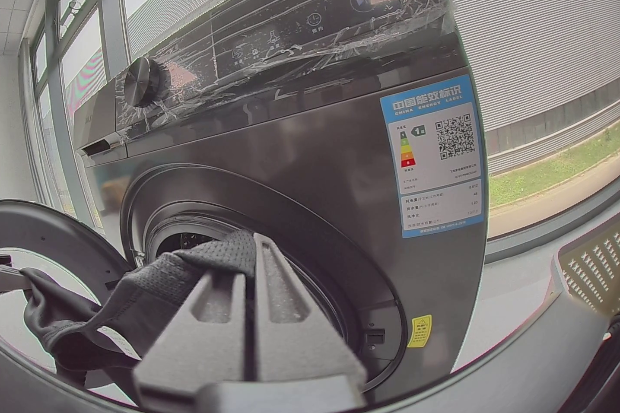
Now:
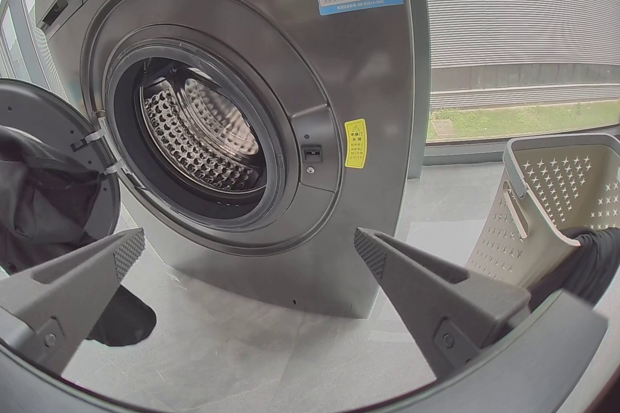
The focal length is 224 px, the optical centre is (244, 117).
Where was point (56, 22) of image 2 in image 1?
[97, 157]
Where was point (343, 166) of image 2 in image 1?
[405, 346]
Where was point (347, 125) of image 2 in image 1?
[414, 320]
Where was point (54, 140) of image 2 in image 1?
[87, 276]
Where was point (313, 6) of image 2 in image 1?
[396, 230]
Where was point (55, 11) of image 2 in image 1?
[96, 146]
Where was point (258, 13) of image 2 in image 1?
[334, 229]
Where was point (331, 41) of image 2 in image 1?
[409, 258]
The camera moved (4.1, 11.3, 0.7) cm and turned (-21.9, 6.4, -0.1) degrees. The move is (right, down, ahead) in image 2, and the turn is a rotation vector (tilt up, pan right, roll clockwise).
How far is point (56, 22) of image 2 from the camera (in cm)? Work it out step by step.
Same point in image 1: (97, 157)
Lens distortion: too large to triangulate
Depth by eye ~ 31.5 cm
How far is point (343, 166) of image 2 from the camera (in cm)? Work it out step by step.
Same point in image 1: (405, 346)
Lens distortion: too large to triangulate
Depth by eye ~ 21.8 cm
